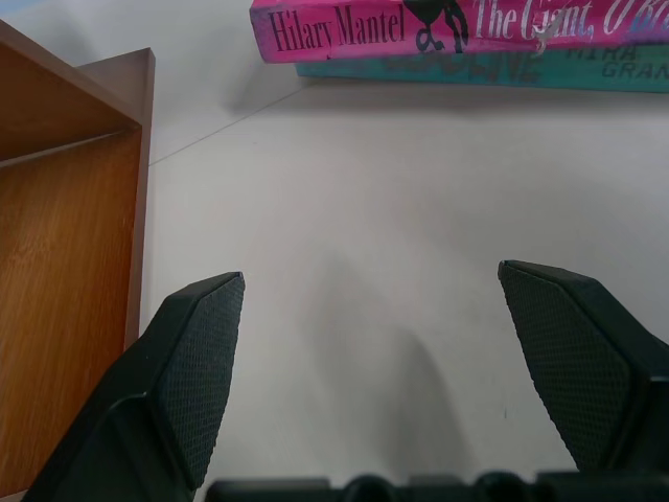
Depth-wise, of pixel (155, 44) and pixel (508, 67), the nearer is pixel (508, 67).
distance from pixel (90, 314) to pixel (508, 67) is roughly 227 mm
Pixel (90, 314) lies at roughly 170 mm from the camera.
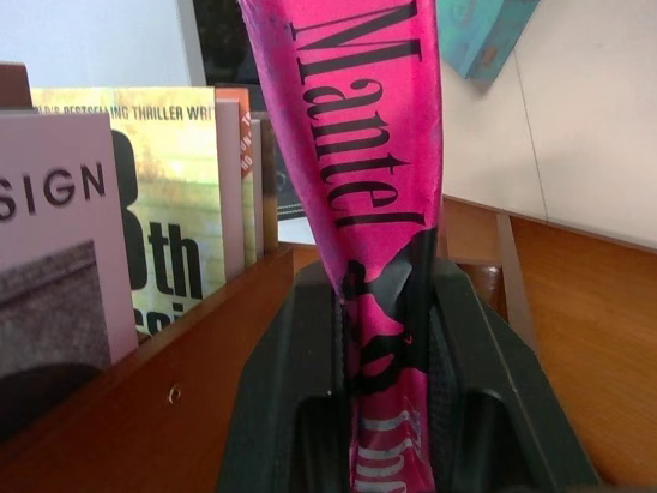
Depth-wise, of pixel (70, 311) and pixel (131, 164), the nearer is pixel (70, 311).
distance from pixel (236, 166) to pixel (131, 164) is roughly 47 mm
Pixel (416, 460) lies at roughly 83 mm from the camera.
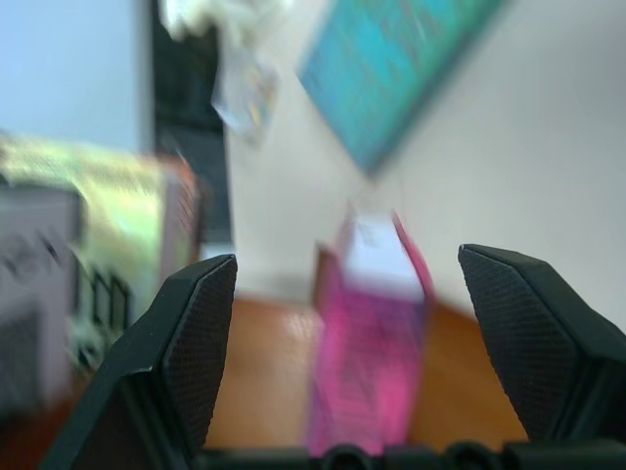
Depth-wise, of pixel (558, 297) and pixel (87, 281), the nearer is pixel (558, 297).
distance from pixel (396, 185) to pixel (558, 297) is roughly 303 mm
Pixel (354, 184) lies at roughly 411 mm from the camera.
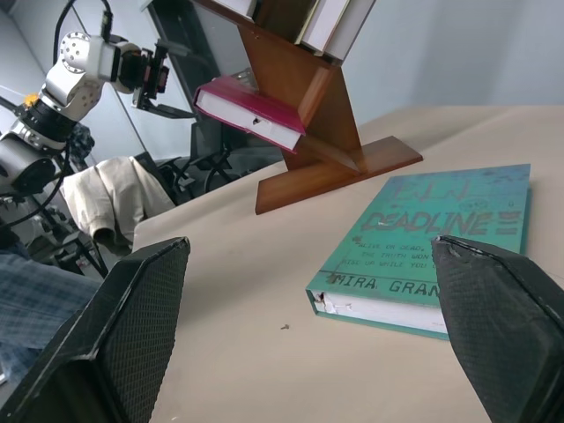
Depth-wise, of pixel (258, 273) and pixel (134, 278), the nearer is pixel (134, 278).
distance from pixel (157, 291) to pixel (114, 48) is roughly 471 mm
Pixel (114, 48) lies at roughly 443 mm from the camera.
